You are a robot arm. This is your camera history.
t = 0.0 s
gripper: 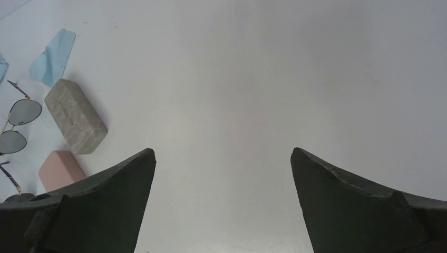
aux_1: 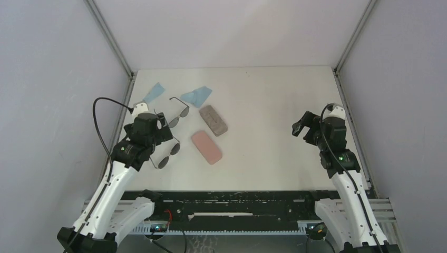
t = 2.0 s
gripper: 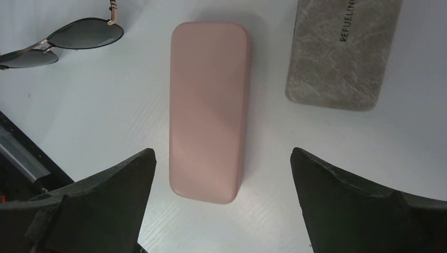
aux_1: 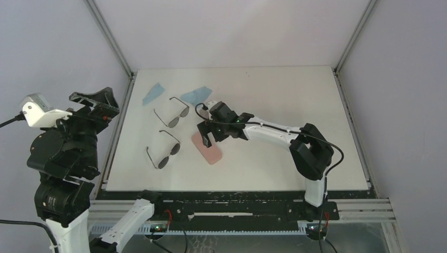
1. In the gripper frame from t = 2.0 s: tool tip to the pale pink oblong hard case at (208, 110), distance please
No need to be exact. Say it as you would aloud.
sixty millimetres
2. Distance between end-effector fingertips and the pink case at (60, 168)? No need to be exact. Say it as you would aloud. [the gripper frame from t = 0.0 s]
four hundred eighteen millimetres
